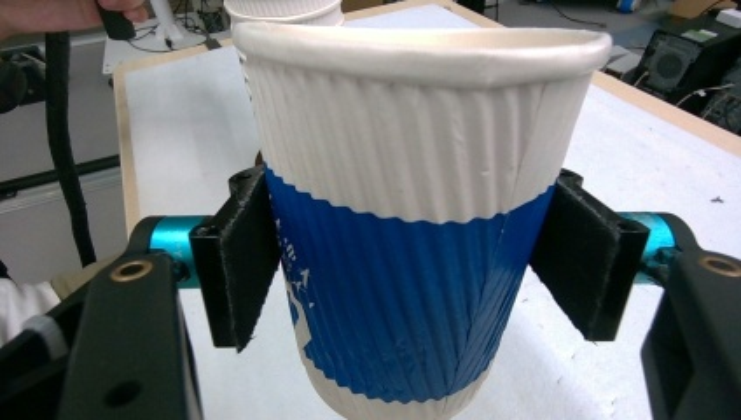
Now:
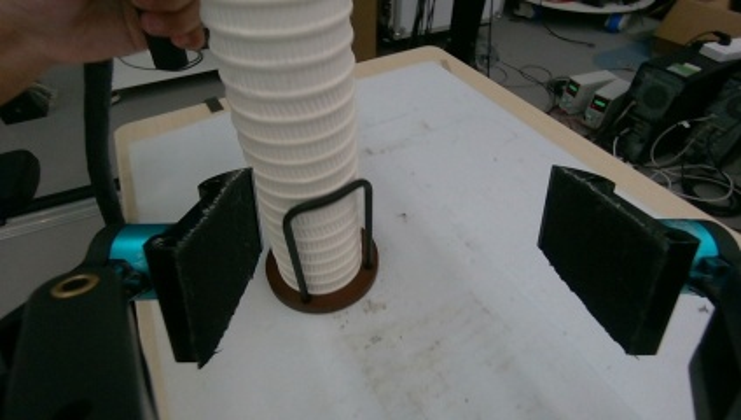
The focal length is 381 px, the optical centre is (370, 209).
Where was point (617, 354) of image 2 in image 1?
hidden
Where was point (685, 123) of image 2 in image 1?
[701, 91]
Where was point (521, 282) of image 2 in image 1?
hidden
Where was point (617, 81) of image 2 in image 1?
[629, 55]
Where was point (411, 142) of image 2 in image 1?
hidden
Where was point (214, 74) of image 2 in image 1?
hidden
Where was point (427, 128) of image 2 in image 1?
hidden
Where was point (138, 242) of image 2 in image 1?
on the gripper
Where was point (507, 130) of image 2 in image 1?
hidden
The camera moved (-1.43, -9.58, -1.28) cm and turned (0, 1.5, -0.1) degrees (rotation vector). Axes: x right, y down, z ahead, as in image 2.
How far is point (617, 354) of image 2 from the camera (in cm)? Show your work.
In image 1: hidden, so can't triangulate
Depth ≈ 30.7 cm
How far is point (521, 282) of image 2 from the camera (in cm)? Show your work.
In image 1: hidden, so can't triangulate
Depth ≈ 35.5 cm
